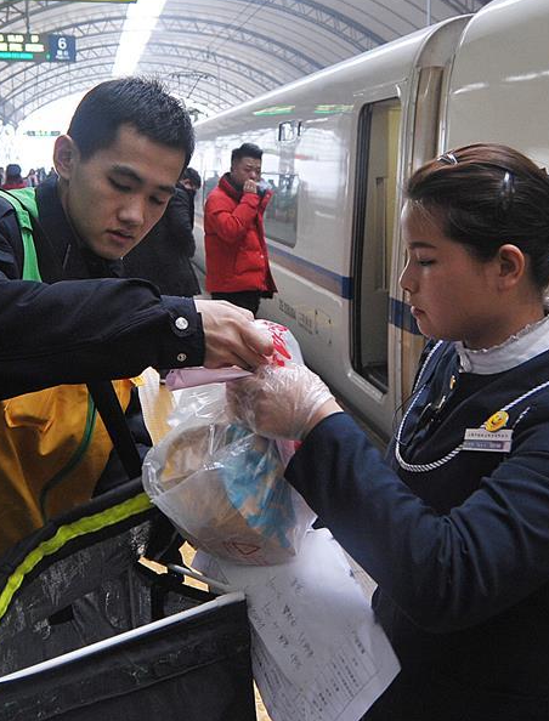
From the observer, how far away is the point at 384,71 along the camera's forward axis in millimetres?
4595

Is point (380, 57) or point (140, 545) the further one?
point (380, 57)

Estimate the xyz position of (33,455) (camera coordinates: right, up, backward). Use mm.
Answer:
(-386, -153, -1344)

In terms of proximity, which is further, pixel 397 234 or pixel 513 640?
pixel 397 234

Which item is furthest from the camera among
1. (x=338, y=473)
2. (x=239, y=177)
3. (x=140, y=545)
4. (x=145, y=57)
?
(x=145, y=57)

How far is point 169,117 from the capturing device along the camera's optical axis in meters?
1.39

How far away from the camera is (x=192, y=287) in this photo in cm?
583

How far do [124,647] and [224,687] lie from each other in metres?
0.16

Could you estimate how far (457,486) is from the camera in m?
1.25

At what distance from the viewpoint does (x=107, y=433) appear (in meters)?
1.42

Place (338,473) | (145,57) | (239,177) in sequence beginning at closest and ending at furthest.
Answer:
(338,473)
(239,177)
(145,57)

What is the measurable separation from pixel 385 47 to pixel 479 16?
1200 millimetres

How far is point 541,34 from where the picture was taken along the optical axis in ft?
9.97

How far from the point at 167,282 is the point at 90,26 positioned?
106 feet

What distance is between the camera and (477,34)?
3.58 m

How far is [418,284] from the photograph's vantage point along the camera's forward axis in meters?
1.29

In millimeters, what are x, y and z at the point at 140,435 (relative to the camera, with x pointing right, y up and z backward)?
(-268, -148, -1682)

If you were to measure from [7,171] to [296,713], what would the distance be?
11.5 m

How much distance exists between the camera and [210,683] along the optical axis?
41.2 inches

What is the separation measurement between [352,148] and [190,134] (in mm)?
3966

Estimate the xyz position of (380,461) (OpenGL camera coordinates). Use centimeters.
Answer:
(14, -13, -114)

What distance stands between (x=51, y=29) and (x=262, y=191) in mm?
28845

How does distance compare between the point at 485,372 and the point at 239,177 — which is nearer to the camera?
the point at 485,372
